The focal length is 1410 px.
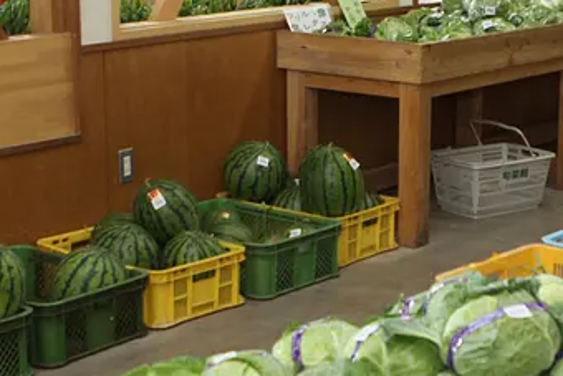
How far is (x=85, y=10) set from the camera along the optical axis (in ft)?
19.1

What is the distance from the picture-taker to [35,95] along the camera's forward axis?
18.6 feet

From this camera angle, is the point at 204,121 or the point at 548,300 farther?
the point at 204,121

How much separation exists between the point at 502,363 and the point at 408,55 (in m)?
4.01

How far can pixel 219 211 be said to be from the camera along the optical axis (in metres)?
6.04

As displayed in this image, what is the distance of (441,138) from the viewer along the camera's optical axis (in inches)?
316

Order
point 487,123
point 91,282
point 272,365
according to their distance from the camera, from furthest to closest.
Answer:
1. point 487,123
2. point 91,282
3. point 272,365

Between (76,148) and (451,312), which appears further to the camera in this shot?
(76,148)

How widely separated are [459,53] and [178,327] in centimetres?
195

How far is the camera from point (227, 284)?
5628 millimetres

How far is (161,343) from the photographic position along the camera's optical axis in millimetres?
5251

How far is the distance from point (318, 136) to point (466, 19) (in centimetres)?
94

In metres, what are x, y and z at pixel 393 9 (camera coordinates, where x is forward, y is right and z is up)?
(7.41, 0.59, 0.94)

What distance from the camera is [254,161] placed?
6381 mm

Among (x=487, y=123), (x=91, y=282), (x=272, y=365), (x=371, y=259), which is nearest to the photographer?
(x=272, y=365)

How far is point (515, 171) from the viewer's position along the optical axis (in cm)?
724

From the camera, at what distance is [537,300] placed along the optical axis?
250 centimetres

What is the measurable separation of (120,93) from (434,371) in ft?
12.5

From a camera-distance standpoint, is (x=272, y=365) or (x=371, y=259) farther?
(x=371, y=259)

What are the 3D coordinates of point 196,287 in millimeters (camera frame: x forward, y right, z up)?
(5499, -323, -379)

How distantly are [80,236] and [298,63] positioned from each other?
148cm

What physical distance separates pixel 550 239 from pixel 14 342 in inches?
81.7

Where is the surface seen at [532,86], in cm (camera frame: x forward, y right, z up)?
(875, 157, 63)
